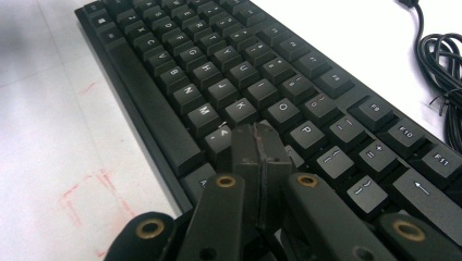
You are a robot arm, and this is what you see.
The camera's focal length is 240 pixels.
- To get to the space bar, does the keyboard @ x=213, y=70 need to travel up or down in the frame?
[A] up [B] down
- [B] down
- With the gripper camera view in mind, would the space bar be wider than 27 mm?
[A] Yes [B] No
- [B] No
